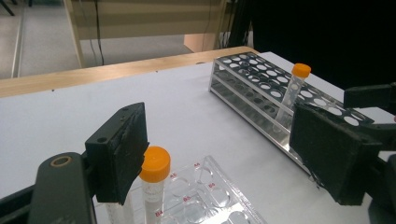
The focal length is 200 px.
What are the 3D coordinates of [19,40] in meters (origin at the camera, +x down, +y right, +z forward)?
(-0.730, -1.821, 2.051)

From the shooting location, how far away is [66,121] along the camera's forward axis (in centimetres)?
30.2

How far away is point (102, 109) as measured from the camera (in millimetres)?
334

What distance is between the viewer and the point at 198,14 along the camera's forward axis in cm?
165.9

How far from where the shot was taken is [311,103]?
294 mm

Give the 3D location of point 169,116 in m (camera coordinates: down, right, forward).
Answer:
(0.007, -0.048, 0.345)

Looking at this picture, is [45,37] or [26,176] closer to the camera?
[26,176]

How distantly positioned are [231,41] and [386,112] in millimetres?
1275

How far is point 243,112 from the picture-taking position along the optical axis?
0.355 metres

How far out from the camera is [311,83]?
0.510 m

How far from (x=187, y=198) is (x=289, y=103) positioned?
0.200 m

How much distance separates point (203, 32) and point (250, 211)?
1.803 meters

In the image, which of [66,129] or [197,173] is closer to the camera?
[197,173]

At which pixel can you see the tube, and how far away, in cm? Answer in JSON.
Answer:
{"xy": [154, 179], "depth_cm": 12.3}

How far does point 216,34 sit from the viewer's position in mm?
1840

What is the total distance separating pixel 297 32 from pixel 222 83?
1082mm

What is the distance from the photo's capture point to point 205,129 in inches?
13.01

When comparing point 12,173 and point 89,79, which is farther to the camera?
point 89,79
